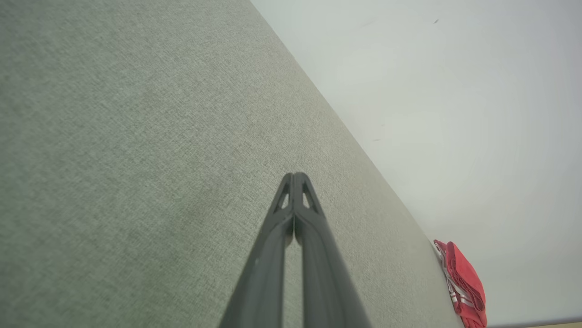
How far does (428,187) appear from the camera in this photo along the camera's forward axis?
0.708 meters

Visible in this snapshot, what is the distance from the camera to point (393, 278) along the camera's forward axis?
0.299m

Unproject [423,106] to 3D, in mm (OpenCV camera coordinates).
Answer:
(345, -179, 571)

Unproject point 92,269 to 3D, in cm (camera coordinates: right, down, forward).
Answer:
(-9.4, 4.5, 9.9)

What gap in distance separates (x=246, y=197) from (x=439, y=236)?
89.2 cm

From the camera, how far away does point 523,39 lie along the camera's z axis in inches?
17.60

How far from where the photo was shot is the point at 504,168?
61.9 cm

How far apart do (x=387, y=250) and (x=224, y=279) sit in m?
0.258

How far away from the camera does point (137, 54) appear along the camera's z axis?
0.153 metres

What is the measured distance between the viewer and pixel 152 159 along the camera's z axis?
0.441ft

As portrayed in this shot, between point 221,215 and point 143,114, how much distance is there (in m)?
0.084

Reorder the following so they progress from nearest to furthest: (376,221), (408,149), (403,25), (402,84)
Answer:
(376,221), (403,25), (402,84), (408,149)

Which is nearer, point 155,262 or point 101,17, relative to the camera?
point 155,262

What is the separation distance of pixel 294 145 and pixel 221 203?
11.8 centimetres

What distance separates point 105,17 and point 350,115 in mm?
565

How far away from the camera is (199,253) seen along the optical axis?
0.442 ft

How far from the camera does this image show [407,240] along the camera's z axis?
415mm

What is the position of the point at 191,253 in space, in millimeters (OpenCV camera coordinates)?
(-61, 48, 132)

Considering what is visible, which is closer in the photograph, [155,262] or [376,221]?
[155,262]

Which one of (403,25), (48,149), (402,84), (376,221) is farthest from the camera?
(402,84)

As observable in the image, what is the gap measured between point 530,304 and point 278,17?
1.562 metres

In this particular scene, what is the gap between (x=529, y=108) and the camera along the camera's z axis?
0.517m
